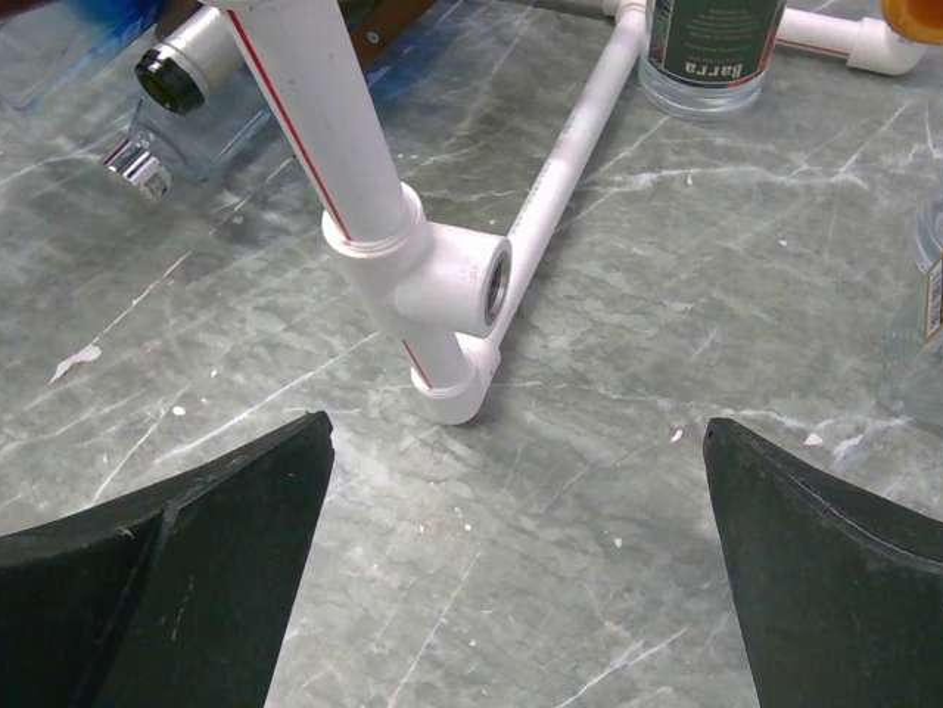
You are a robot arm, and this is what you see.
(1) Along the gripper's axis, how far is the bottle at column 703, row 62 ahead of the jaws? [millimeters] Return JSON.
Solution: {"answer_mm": 336}
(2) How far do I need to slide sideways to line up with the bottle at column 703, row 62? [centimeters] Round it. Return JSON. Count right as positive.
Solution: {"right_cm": 11}
